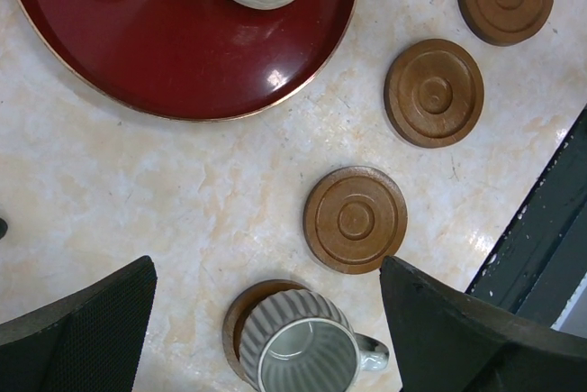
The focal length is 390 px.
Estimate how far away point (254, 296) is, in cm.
37.6
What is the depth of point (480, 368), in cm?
8.1
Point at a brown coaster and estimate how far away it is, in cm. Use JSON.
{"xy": [434, 81], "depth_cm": 40.1}
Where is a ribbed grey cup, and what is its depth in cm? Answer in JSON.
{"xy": [299, 350], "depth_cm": 38.3}
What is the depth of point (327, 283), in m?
0.402
